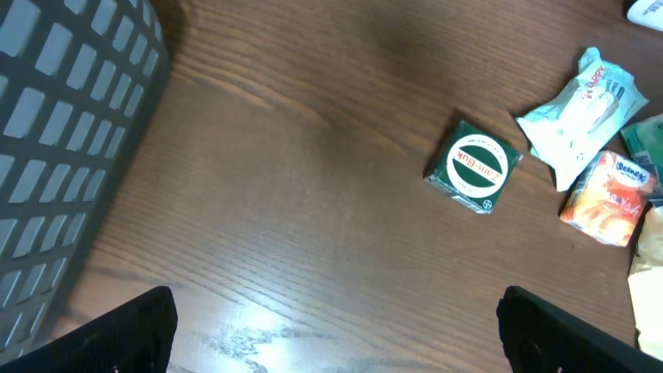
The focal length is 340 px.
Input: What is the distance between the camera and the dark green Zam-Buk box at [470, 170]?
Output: 29.8 centimetres
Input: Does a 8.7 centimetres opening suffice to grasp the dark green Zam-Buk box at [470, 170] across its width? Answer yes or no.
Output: yes
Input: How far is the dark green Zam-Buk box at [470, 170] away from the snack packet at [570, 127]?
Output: 9.6 centimetres
